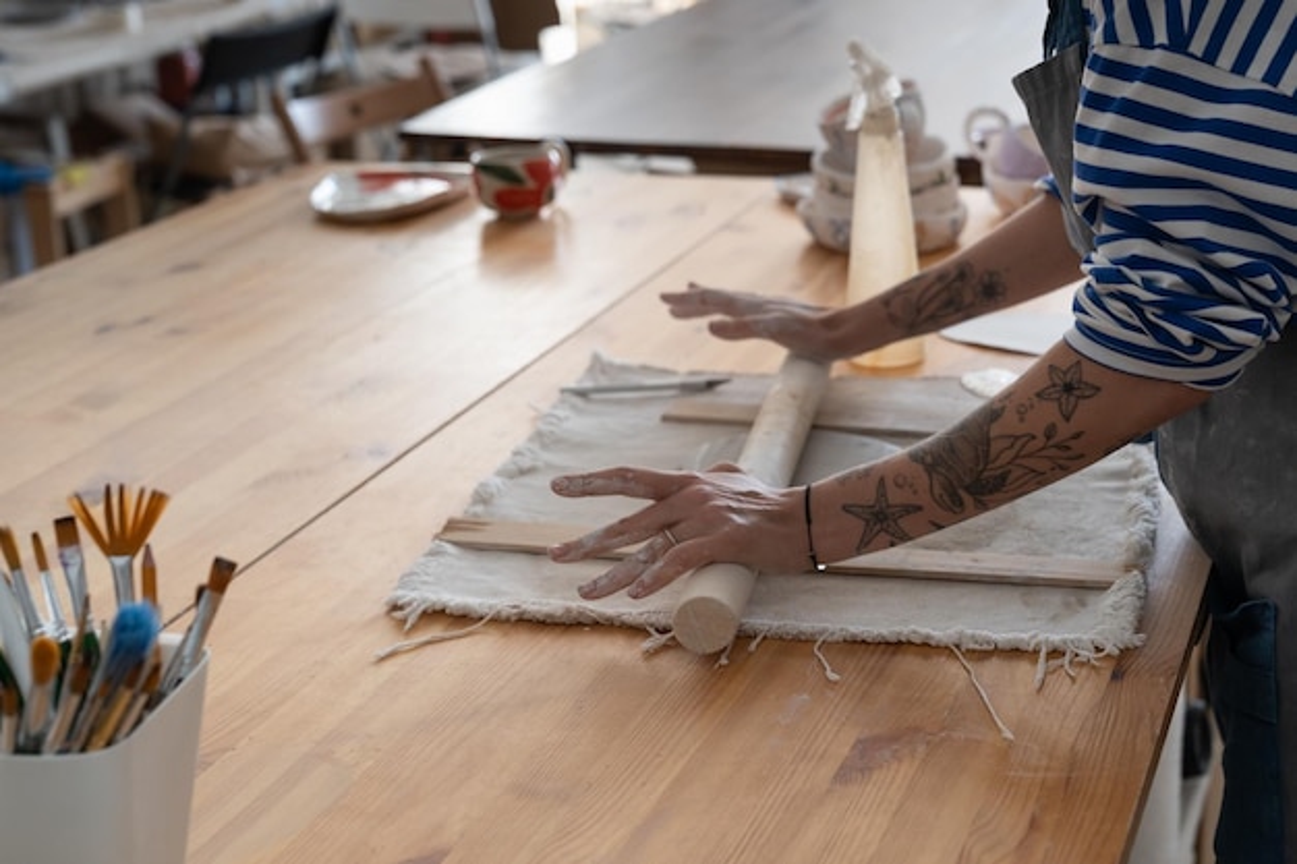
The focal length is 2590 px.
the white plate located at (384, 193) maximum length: 0.6 feet
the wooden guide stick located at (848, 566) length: 1.6 feet
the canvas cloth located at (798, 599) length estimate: 1.7 feet
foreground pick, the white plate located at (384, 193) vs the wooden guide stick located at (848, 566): the wooden guide stick
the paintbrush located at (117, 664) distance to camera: 4.5 feet
